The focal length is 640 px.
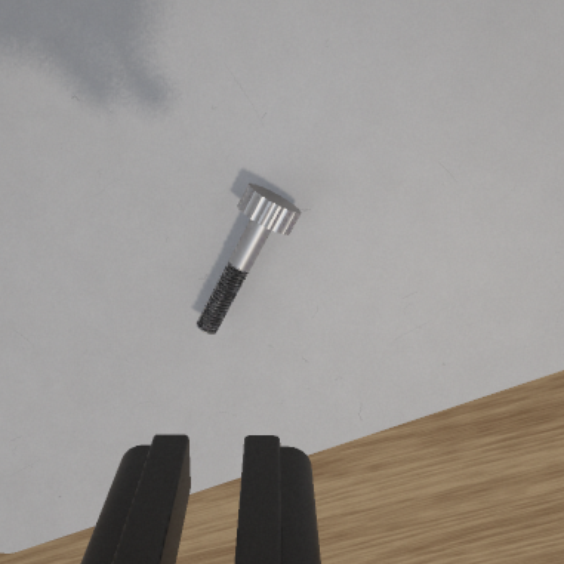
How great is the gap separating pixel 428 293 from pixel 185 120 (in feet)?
0.493

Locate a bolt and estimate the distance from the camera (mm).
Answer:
[264, 219], 298 mm

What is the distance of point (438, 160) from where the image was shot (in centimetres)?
31.6

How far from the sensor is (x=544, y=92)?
1.004 ft

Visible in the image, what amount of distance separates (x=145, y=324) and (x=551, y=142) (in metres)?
0.224

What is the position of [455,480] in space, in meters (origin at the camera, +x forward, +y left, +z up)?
(0.368, -0.101, -0.116)

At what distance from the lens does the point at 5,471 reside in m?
0.373

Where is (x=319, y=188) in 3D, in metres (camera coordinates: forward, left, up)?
(0.321, -0.018, 0.046)

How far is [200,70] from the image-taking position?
307mm

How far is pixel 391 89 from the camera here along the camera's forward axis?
0.307m

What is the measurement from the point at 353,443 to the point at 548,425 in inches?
4.33

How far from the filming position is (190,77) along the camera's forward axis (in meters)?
0.308

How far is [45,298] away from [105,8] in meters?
0.147

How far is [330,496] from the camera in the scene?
0.373m

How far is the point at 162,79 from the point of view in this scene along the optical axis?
0.309 m
